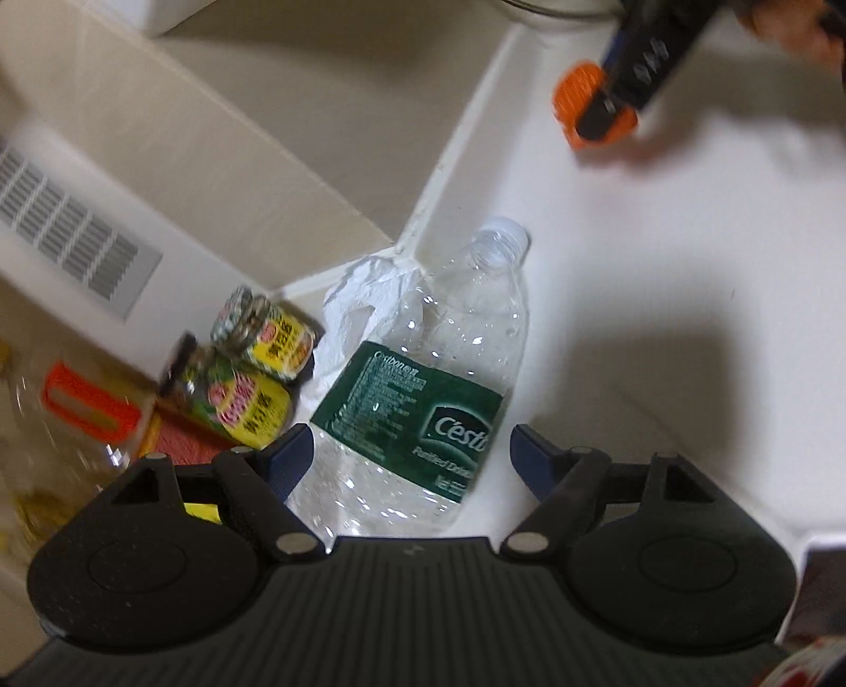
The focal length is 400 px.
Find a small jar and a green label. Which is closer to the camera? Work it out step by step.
Small jar: pixel (254, 330), depth ≈ 33.1 cm
Green label: pixel (424, 423), depth ≈ 18.0 cm
Depths: 18.0 < 33.1
Closer to the camera: green label
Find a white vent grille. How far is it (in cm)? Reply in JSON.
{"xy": [101, 256], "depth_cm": 29.5}
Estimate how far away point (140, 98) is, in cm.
17.8
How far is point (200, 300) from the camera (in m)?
0.367
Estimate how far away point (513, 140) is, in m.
0.320
